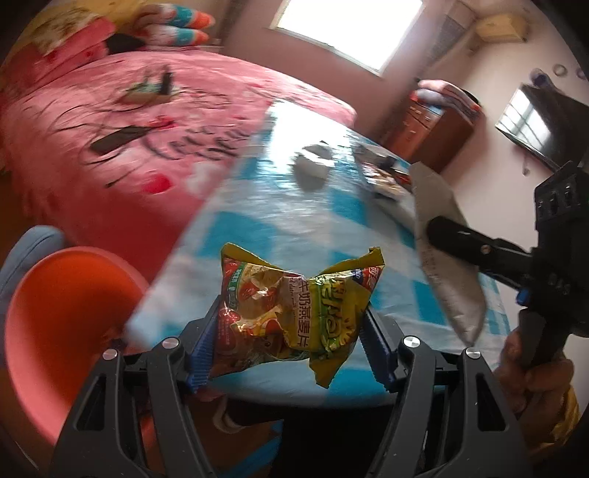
camera range to the surface at (453, 157): 132.4 centimeters
the surface at (102, 222) depth from viewpoint: 25.7 centimeters
distance from the surface at (453, 157) to the surface at (270, 70): 157.6 centimeters
estimated depth of the surface at (271, 154): 29.2 centimeters
camera range to the surface at (258, 374): 12.0 centimeters
deeper of the surface at (270, 70) and the surface at (136, 82): the surface at (270, 70)
the surface at (268, 293) camera distance: 9.9 centimeters
